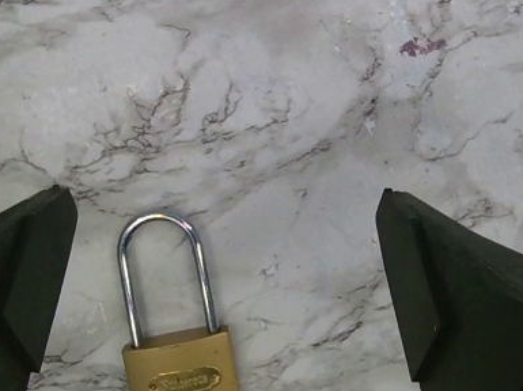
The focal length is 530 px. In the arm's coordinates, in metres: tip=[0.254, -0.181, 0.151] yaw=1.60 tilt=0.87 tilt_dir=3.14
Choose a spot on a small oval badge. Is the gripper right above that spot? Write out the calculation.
Small oval badge: at (193, 380)
Spot straight below the gripper: (228, 169)
Error right in the picture ≈ -0.018 m
Error up in the picture ≈ -0.110 m
Picture right, in the arm's axes = (cos(yaw), sin(yaw)) = (cos(1.60), sin(1.60)) = (-0.029, 1.000)
Picture up, in the arm's axes = (-sin(yaw), cos(yaw)) = (-1.000, -0.029)
Move = error right * picture right + error up * picture up = -0.018 * (-0.029, 1.000) + (-0.110) * (-1.000, -0.029) = (0.111, -0.015) m
New position = tip + move = (0.254, -0.181) + (0.111, -0.015) = (0.365, -0.196) m
Length of the move = sqrt(0.111^2 + (-0.015)^2) = 0.112 m
Lined up (within 0.02 m)? 0.112 >= 0.02, so no
